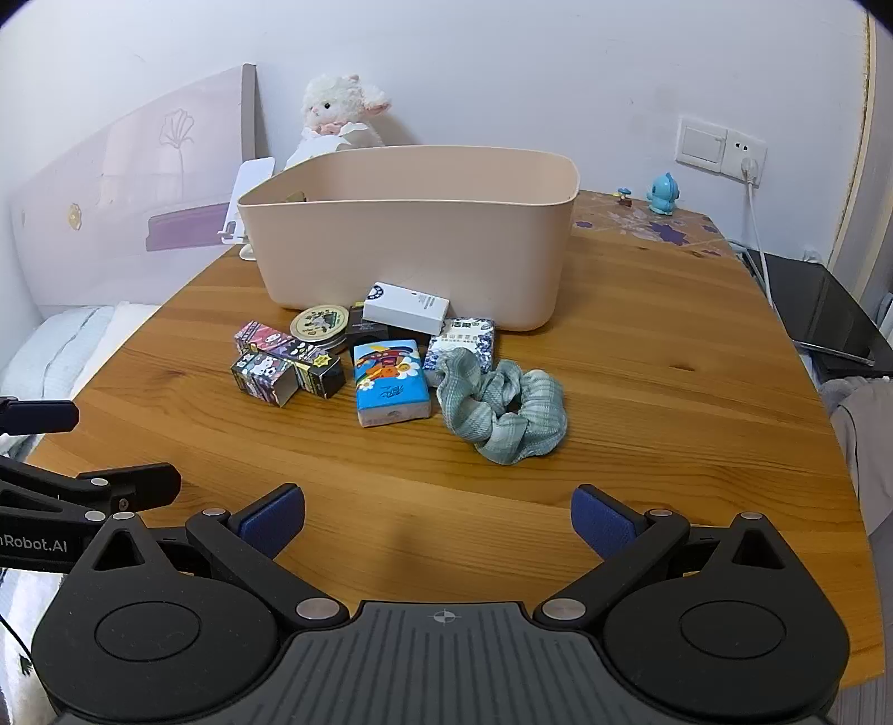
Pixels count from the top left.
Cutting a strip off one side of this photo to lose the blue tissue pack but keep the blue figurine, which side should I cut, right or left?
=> left
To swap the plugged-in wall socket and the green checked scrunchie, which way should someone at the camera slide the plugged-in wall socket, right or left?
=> left
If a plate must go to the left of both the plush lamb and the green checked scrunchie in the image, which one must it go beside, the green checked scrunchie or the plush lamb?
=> the plush lamb
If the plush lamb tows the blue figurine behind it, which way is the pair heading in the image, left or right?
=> left
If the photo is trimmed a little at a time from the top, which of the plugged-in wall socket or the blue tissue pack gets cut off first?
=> the plugged-in wall socket
